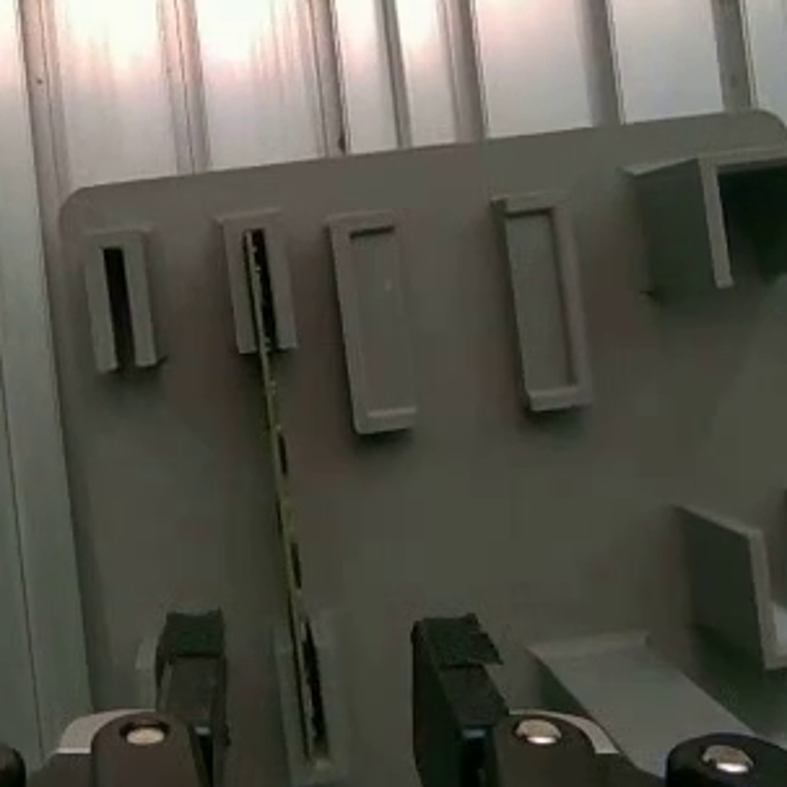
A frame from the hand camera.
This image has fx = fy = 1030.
In this gripper camera view, is the grey slot block at (538, 237) too wide to fit between fingers that open to 3cm? Yes or no?

No

Please state how far the grey slot block at (538, 237) has to travel left/right, up/down and forward/back, in directions relative to the camera, to get to the grey holder plate at (505, 416). (Unit: cm) Use signs: + is right and down and forward.

[-0.7, 4.9, 0.7]

